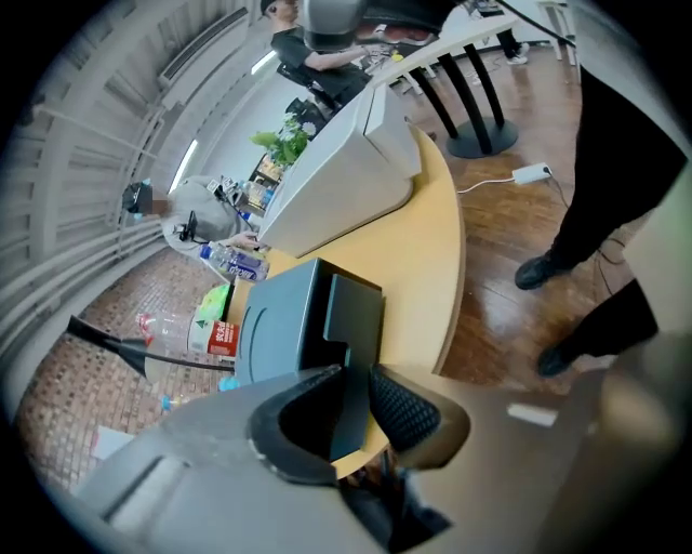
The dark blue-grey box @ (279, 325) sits 12.3 cm from the camera.
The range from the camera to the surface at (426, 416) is 5.2 cm.
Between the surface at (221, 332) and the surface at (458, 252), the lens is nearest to the surface at (458, 252).
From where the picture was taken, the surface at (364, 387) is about 11.2 cm away.
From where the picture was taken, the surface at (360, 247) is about 18.8 cm away.
